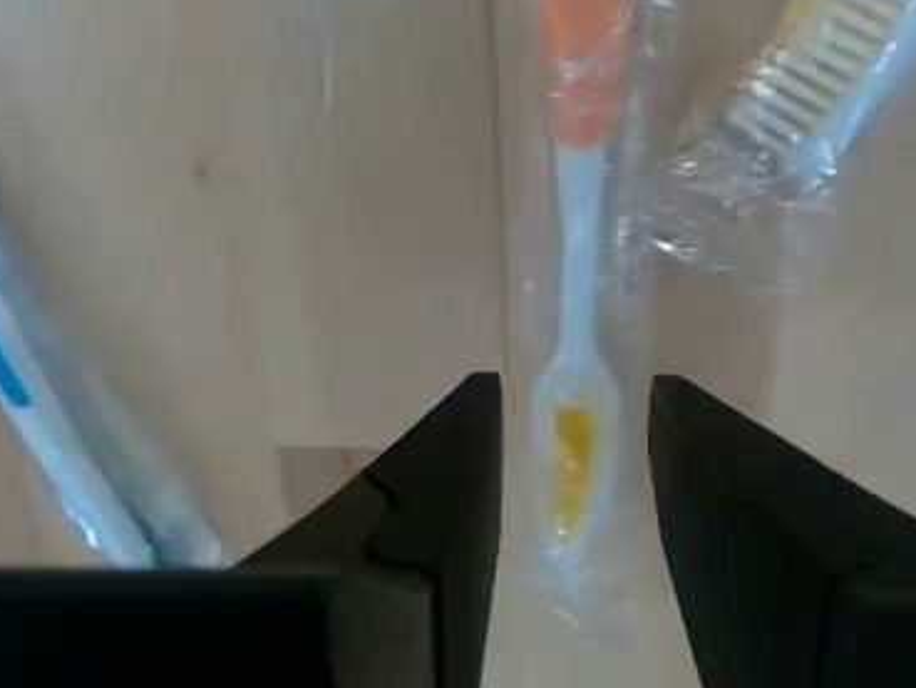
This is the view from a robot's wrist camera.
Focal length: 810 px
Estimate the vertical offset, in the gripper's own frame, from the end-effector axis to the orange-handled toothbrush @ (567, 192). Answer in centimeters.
Up 2.3 cm.
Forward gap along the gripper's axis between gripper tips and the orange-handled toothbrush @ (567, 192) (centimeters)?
2.6 cm.
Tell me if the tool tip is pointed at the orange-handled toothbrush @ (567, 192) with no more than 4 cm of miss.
Yes.
